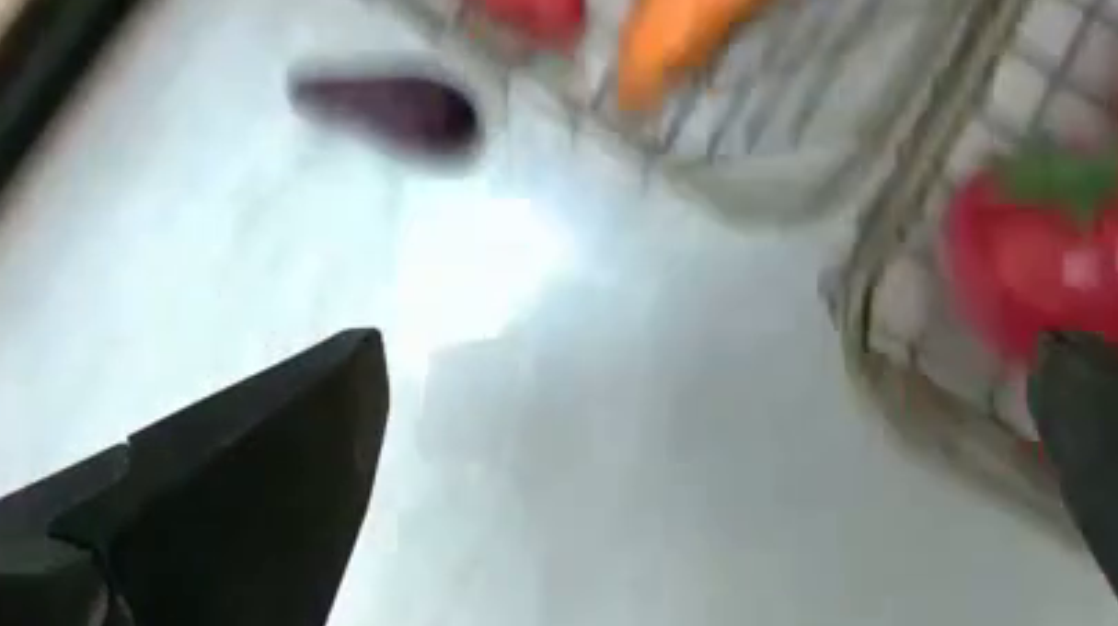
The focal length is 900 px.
[request] Would it be a mistake to describe the red tomato at (1075, 224) as being to the right of the dark purple eggplant at (412, 111) in this photo?
[reply] No
[request] For a loop over y counting down from height-1 in top-left-origin pixel coordinates, which is reached first, the red tomato at (1075, 224) or the dark purple eggplant at (412, 111)?
[reply] The red tomato
[request] If the red tomato at (1075, 224) and the dark purple eggplant at (412, 111) swapped places, which one would move rightward in the picture, the red tomato at (1075, 224) or the dark purple eggplant at (412, 111)?
[reply] The dark purple eggplant
